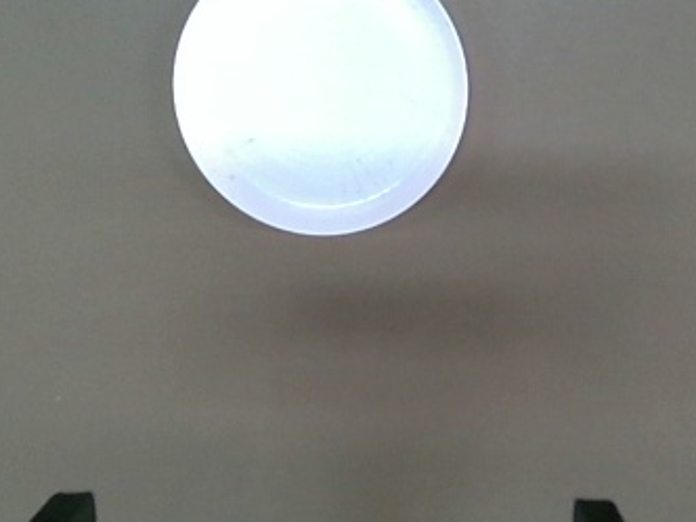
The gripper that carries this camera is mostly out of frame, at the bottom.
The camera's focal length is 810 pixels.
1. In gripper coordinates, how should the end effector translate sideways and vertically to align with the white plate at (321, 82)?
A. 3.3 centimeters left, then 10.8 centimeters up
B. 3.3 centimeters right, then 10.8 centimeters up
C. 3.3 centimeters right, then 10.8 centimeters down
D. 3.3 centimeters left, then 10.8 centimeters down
A
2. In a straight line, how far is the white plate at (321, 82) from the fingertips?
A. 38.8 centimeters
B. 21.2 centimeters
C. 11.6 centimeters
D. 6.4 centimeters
A
